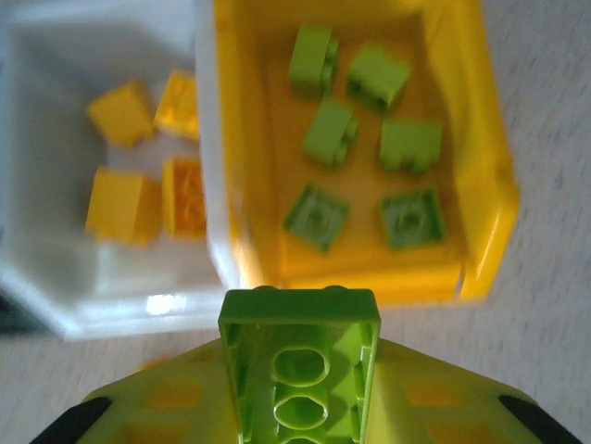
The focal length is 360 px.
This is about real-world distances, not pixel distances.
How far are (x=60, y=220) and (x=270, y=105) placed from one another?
145mm

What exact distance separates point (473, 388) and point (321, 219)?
5.89 inches

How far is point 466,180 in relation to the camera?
6.82 inches

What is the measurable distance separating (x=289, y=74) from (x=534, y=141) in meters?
0.15

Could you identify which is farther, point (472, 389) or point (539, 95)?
point (539, 95)

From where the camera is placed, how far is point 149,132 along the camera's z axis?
243mm

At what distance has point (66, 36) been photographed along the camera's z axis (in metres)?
0.20

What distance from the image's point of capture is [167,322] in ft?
0.67

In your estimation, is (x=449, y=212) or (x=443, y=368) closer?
(x=443, y=368)

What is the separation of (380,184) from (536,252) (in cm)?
10.1

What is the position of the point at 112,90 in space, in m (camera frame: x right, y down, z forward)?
(-0.131, -0.094, 0.259)

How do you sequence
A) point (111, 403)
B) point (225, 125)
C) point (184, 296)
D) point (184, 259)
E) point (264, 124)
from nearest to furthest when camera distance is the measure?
point (111, 403)
point (225, 125)
point (184, 296)
point (264, 124)
point (184, 259)

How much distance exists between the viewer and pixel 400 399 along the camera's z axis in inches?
2.43

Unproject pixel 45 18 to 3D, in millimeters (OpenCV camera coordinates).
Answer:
(-131, -107, 190)

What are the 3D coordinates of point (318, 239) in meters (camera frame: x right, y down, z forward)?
(0.013, 0.010, 0.208)

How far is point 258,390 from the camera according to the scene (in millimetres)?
81

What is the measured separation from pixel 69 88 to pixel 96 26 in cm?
5.0

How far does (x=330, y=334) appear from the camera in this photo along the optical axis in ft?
0.24

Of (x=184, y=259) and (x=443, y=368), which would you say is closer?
(x=443, y=368)

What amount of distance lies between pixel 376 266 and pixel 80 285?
0.575ft

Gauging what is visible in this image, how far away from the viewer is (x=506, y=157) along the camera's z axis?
0.15 meters

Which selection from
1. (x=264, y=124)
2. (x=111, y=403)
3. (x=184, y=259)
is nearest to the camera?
(x=111, y=403)

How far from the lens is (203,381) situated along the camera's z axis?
69mm
